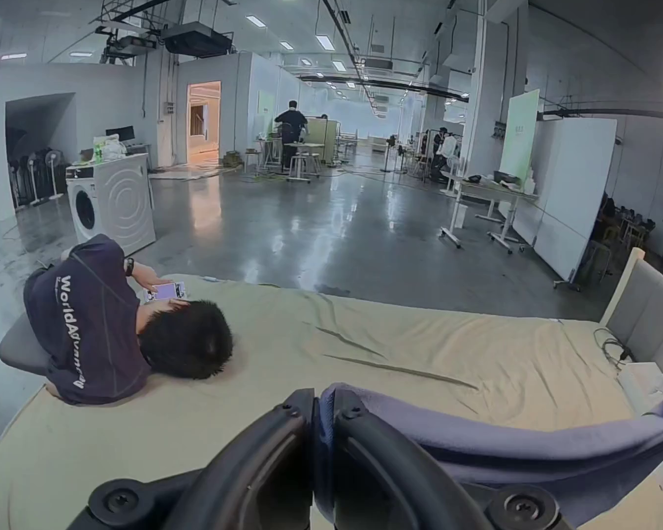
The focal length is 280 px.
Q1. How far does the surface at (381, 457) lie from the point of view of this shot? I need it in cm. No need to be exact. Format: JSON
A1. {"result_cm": 6}

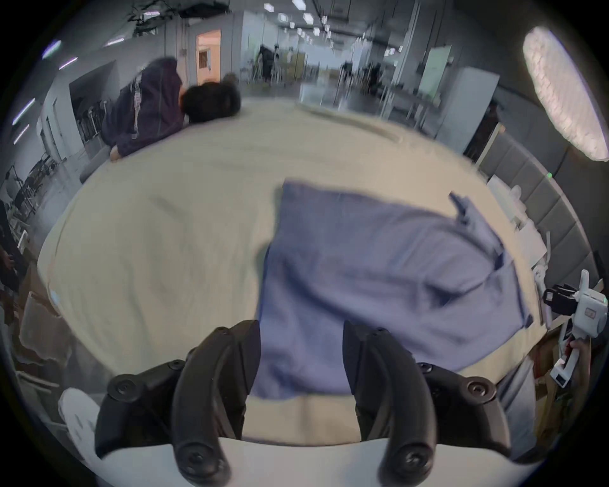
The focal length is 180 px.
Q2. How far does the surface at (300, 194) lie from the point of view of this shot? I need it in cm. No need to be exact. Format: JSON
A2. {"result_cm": 29}

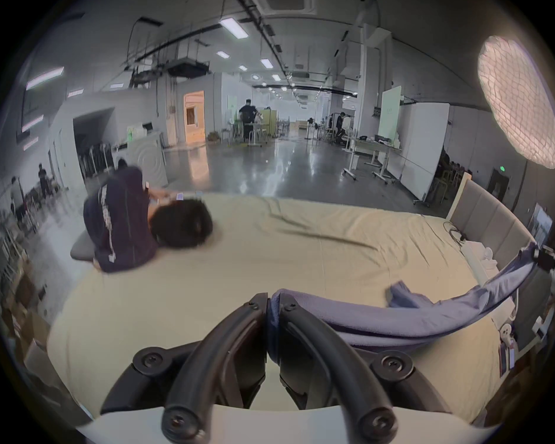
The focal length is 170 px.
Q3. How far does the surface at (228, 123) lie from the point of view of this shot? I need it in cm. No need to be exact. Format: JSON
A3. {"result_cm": 572}

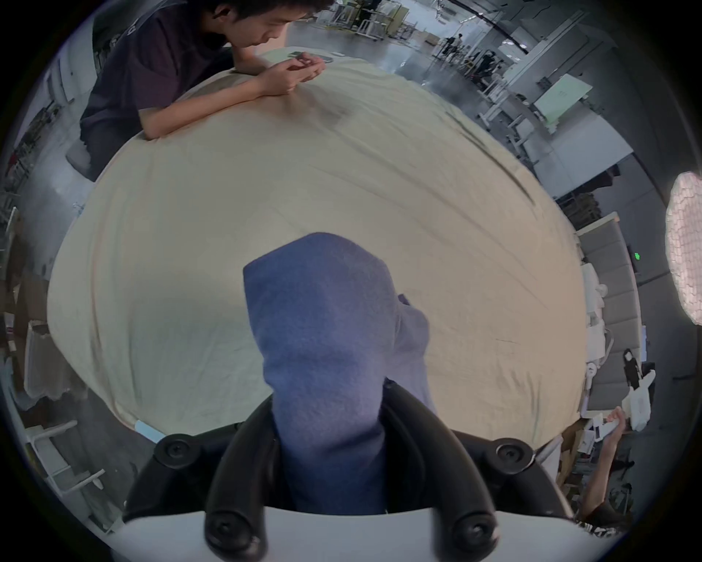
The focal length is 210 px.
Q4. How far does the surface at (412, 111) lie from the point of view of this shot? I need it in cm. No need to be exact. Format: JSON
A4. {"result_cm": 44}

